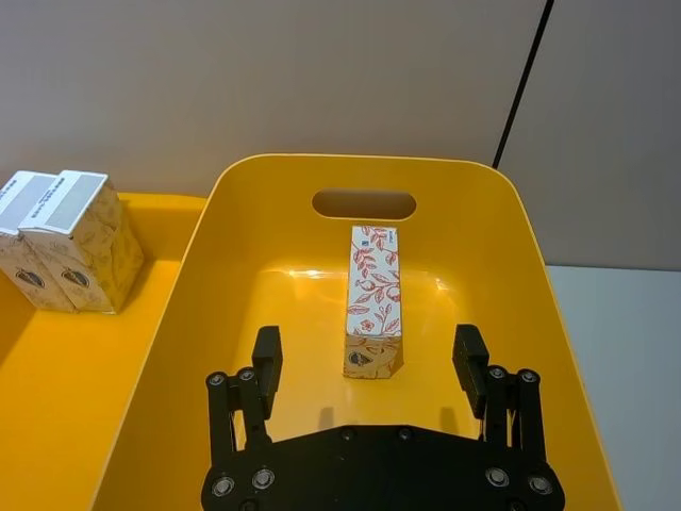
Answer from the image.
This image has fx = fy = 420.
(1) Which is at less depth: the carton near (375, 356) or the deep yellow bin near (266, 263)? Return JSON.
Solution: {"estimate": "carton"}
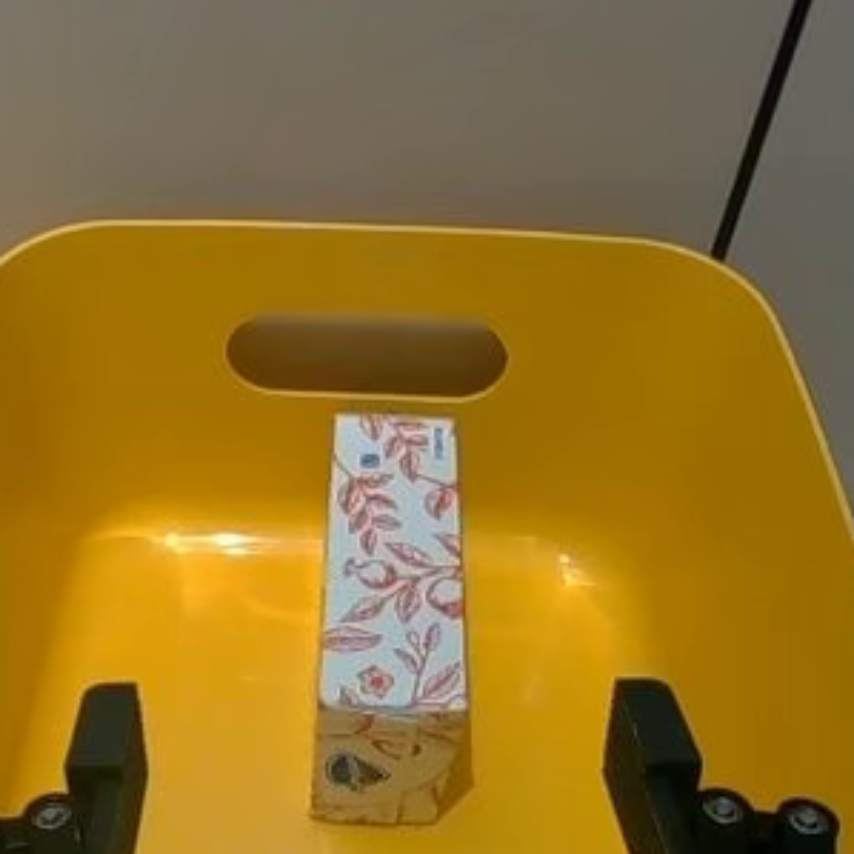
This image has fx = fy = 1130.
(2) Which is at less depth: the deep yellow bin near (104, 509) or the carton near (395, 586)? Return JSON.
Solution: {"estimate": "carton"}
